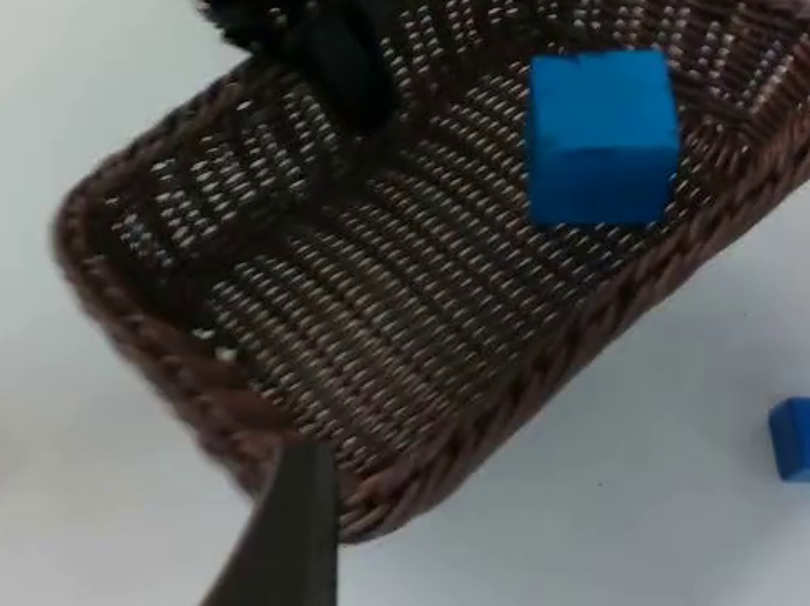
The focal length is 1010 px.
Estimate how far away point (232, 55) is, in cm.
55.9
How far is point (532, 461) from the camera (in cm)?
45.5
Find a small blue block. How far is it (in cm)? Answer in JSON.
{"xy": [790, 437], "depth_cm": 43.3}
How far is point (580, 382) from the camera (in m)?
0.470
